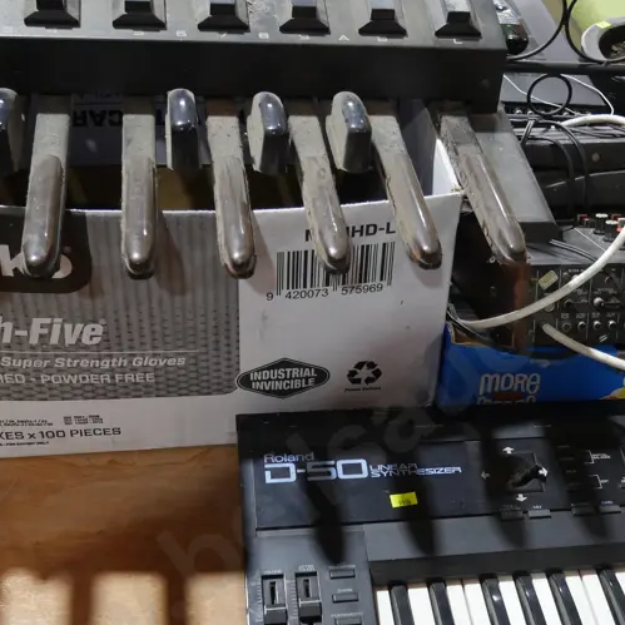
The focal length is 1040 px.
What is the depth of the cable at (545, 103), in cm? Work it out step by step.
Endpoints: (525, 95), (573, 95)
True size ≈ 5.4 cm
Size in the image = 573 - 525 = 48 px
Depth = focal length × true size / size in the image = 1040 × 5.4 / 48 = 117.0 cm
